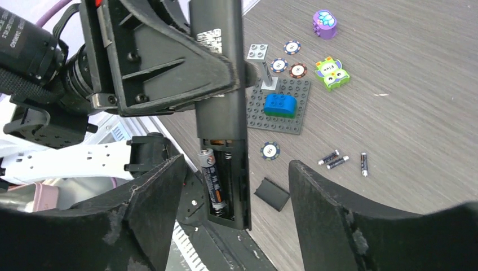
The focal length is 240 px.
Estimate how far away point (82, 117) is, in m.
0.26
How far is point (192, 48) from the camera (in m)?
0.14
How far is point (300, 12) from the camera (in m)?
0.62
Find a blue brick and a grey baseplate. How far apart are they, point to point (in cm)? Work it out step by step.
Blue brick: pixel (279, 105), depth ≈ 48.0 cm
Grey baseplate: pixel (293, 121), depth ≈ 50.3 cm
Gap across the image ≈ 4.5 cm
Depth gap = 50.3 - 48.0 = 2.3 cm
Straight-line distance = √(gap across the image² + depth gap²) = √(4.5² + 2.3²) = 5.1 cm
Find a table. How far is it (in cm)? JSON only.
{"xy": [428, 113], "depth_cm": 43.6}
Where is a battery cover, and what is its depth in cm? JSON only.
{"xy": [271, 193], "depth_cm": 46.8}
